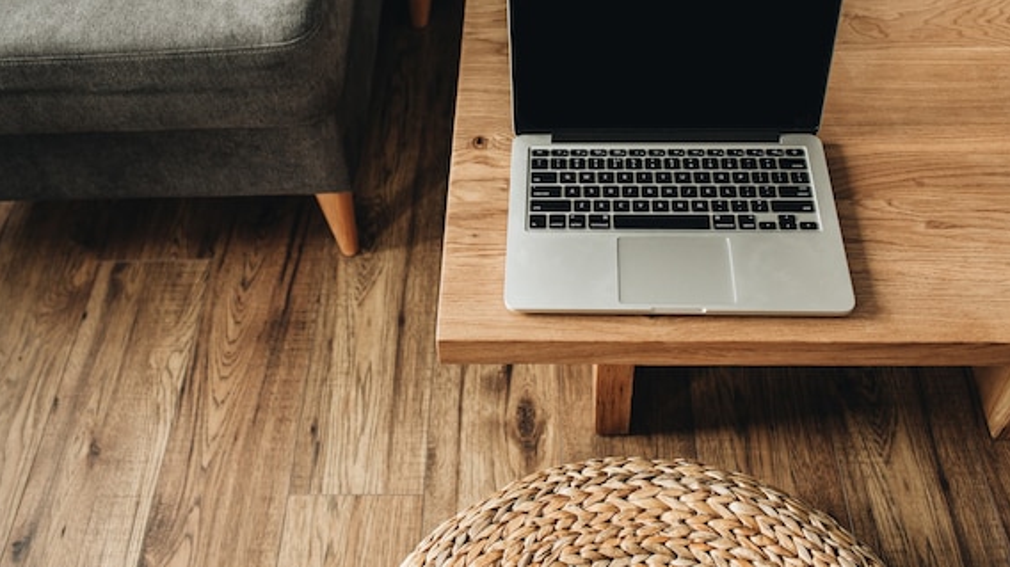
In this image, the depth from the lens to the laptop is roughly 5 feet.
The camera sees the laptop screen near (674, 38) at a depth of 5 feet.
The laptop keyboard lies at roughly 5 feet from the camera.
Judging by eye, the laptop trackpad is 4 feet from the camera.
